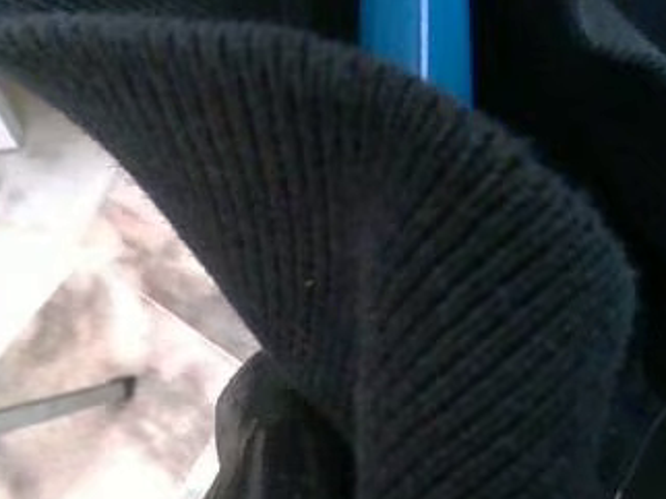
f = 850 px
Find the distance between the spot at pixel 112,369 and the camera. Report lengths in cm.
Approx. 96.5 cm
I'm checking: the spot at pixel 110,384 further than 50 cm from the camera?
Yep
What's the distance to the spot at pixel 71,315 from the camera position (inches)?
Approx. 40.3 in
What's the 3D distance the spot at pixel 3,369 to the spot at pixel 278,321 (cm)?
Approx. 100.7 cm
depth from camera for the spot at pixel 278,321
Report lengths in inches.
Approx. 2.6 in
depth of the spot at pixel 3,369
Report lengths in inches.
Approx. 38.7 in
